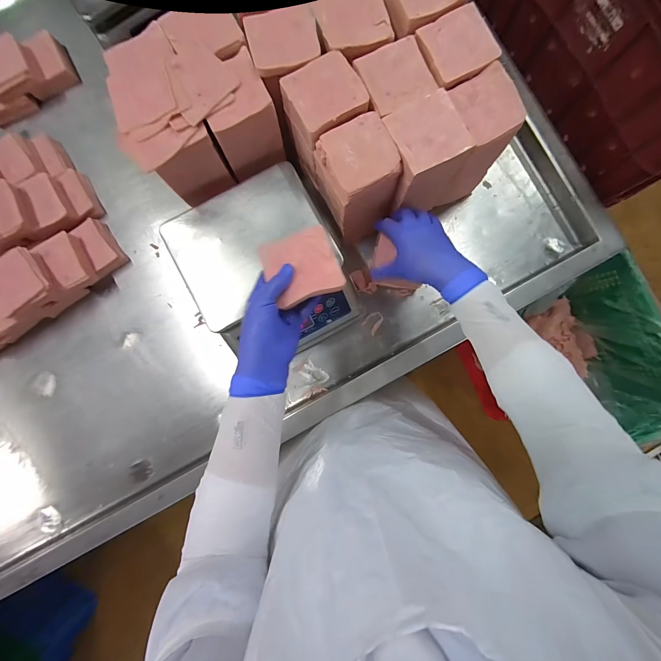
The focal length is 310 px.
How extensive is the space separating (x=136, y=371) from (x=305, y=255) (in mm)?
414

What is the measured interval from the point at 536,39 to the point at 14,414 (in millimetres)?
1175

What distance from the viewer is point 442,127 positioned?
39.7 cm

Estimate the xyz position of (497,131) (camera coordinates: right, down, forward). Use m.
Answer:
(0.217, -0.259, 0.408)

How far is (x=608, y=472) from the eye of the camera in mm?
261

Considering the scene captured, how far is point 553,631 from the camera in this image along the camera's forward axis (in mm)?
162

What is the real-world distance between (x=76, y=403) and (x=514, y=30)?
1.060 meters

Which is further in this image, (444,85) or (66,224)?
(66,224)

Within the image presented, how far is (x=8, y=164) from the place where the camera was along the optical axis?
559 mm

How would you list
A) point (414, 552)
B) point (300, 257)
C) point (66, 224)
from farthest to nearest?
point (66, 224) → point (300, 257) → point (414, 552)

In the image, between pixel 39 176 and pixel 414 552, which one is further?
pixel 39 176

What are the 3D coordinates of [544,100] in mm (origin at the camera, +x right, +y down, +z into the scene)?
(421, -452, 616)

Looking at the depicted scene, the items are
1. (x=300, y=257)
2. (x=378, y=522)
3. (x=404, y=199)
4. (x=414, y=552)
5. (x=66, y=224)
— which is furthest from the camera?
(x=66, y=224)

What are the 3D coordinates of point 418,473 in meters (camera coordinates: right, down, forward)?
(0.082, 0.134, 0.293)

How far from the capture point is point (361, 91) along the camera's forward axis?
15.65 inches

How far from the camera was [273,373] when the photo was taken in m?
0.344

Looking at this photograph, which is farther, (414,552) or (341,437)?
(341,437)

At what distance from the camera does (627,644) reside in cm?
15.3

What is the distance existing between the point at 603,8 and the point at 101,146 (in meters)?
0.880

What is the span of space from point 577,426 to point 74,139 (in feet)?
3.050

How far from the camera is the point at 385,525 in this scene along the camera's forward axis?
0.758ft

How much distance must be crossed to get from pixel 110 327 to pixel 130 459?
245 millimetres

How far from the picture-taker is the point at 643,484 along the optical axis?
0.805ft
